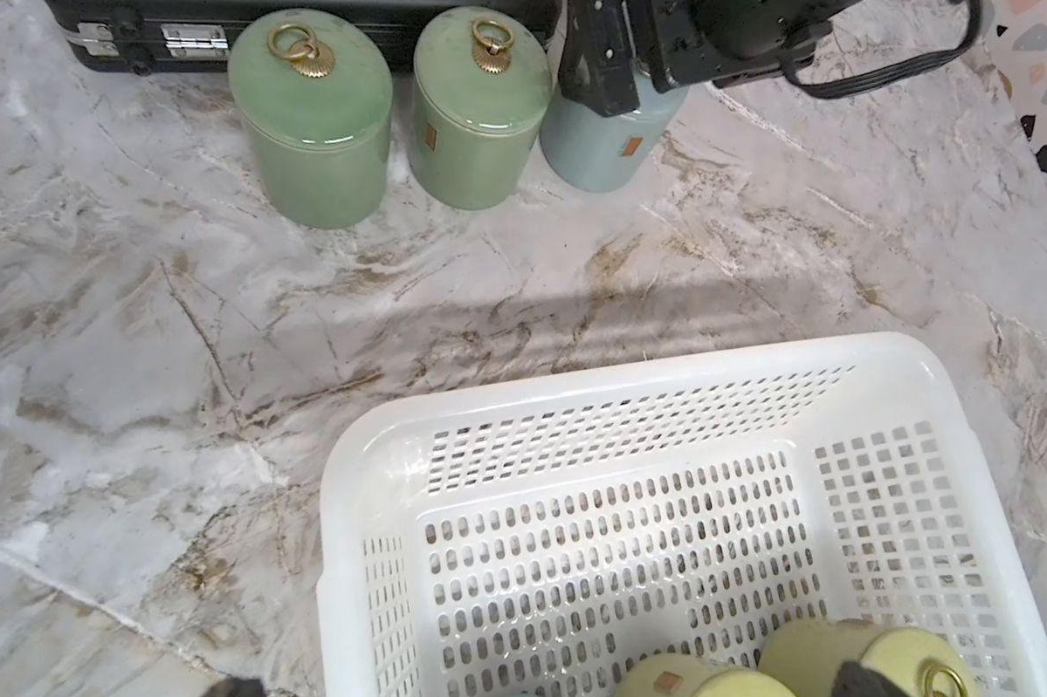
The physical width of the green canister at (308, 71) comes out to 0.08 m.
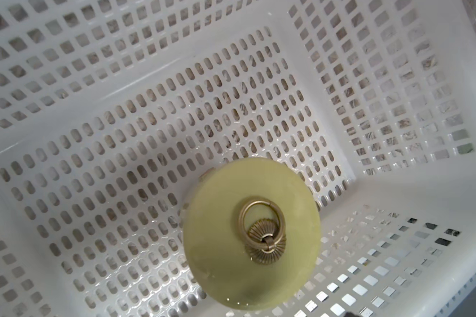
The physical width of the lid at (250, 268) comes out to 0.08 m.
